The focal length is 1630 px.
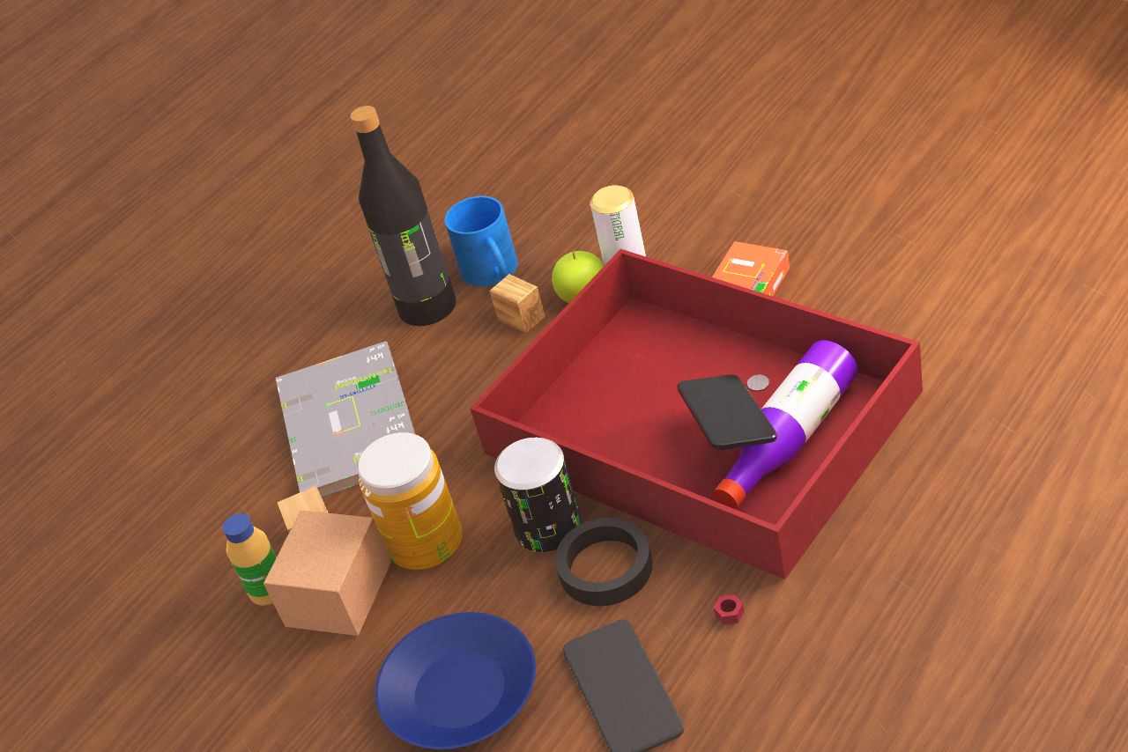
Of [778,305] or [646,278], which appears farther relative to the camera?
[646,278]

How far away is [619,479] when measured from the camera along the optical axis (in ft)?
5.67

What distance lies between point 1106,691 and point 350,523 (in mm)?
774

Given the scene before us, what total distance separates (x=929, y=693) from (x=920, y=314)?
1.734 ft

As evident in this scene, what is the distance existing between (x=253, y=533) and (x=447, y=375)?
0.36 meters

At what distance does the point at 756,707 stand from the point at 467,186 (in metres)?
0.96

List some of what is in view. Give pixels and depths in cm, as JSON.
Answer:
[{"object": "can", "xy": [538, 493], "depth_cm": 168.0}, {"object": "phone", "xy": [726, 412], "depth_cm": 174.4}]

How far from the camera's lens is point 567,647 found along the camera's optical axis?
1.64 meters

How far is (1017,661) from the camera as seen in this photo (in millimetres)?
1538

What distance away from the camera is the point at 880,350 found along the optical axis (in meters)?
1.80

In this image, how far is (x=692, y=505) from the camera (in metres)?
1.68

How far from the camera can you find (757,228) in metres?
2.07

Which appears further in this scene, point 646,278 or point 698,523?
point 646,278

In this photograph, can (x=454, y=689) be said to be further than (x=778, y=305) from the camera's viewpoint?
No

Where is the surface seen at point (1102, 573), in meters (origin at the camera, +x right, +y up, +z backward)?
(0.527, -0.193, -1.591)

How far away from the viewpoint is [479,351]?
78.90 inches

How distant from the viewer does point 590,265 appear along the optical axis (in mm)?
1992

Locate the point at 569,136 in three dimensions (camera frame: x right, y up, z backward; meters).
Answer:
(0.008, 0.339, -2.298)
